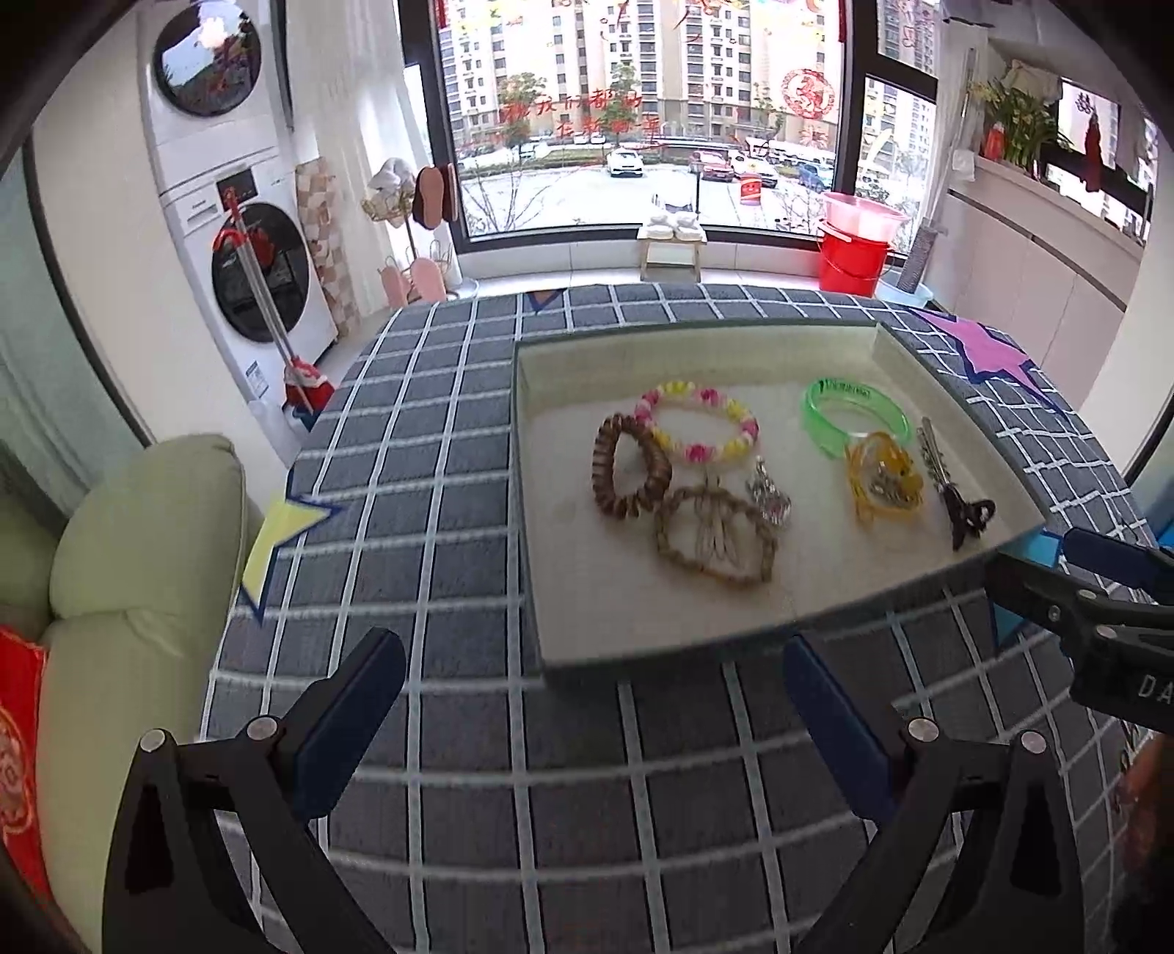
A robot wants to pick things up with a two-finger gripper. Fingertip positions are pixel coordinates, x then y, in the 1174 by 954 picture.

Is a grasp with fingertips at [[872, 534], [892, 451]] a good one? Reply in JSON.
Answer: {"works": false, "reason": "finger_hits_object"}

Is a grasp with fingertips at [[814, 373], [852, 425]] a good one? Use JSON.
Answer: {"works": true}

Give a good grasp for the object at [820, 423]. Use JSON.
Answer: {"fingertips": [[795, 425], [915, 443]]}

